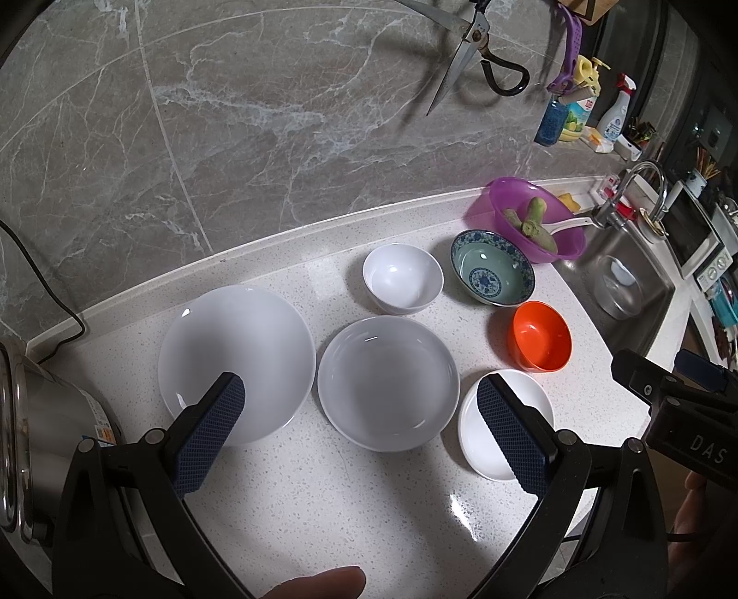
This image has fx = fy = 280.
### I need the image direction: is the white deep plate at [387, 382] up or down from the white bowl at [401, 281] in this shot?
down

### Measured against the orange bowl at [542, 336], does the white deep plate at [387, 382] sit left or right in the frame?
left

### In the camera's frame, what displacement brings the white bowl at [401, 281] to where the blue patterned bowl at [493, 272] is? Give left/right, up/down and forward/back. In millimeters, please.
right 162 mm / up 18 mm / forward 17 mm

